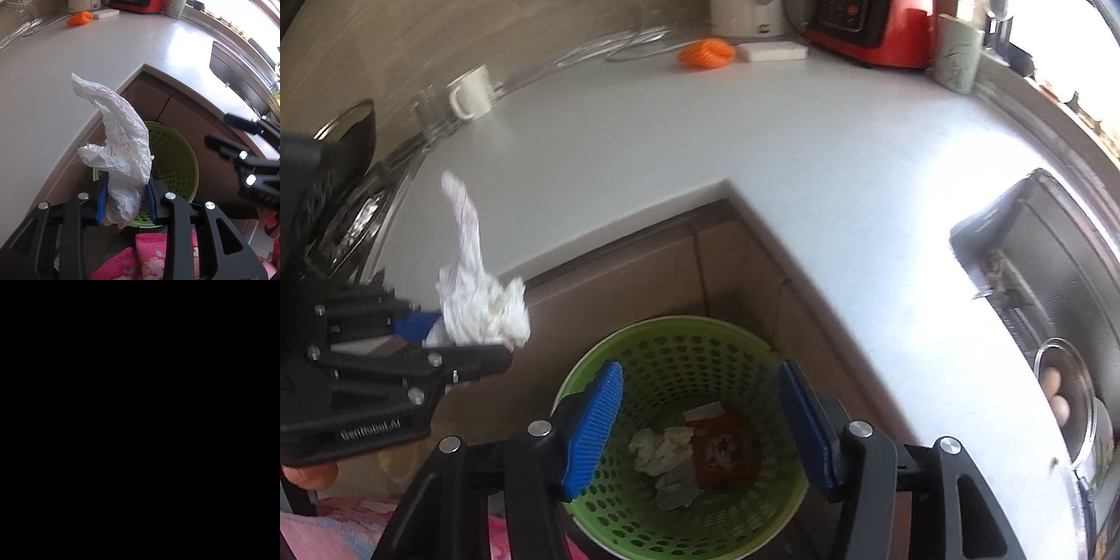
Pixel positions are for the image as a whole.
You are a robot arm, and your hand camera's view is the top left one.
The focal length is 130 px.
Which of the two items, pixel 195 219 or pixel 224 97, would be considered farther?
pixel 224 97

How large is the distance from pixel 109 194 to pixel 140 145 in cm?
4.2

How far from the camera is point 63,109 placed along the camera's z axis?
154 mm

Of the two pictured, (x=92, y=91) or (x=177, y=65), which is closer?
(x=92, y=91)

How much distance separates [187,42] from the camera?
0.985ft

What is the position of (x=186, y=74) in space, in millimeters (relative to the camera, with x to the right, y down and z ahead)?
(95, -127, 226)

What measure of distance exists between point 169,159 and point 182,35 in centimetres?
42.5

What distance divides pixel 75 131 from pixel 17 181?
0.348 feet

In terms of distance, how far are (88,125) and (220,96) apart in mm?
252

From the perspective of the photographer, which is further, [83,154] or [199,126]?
[199,126]

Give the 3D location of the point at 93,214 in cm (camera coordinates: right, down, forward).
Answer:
(-2.5, 4.1, 6.1)

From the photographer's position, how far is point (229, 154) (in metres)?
0.103

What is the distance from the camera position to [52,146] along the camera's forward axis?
0.442ft

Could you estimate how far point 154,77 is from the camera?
238mm

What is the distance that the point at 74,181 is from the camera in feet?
0.726

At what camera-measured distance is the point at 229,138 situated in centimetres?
25.2

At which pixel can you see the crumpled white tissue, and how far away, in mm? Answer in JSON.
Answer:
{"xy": [120, 150], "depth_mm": 84}

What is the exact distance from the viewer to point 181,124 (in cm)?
31.8
